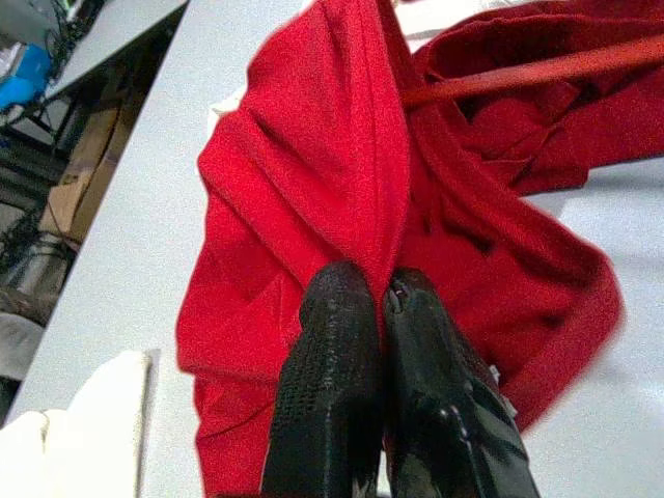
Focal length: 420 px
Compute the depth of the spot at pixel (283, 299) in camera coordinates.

13.1 centimeters

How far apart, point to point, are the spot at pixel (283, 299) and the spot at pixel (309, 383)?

7.2 centimeters

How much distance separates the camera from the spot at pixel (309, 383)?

6.0 centimeters

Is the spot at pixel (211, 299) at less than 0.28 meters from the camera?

yes

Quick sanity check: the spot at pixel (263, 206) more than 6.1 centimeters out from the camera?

yes

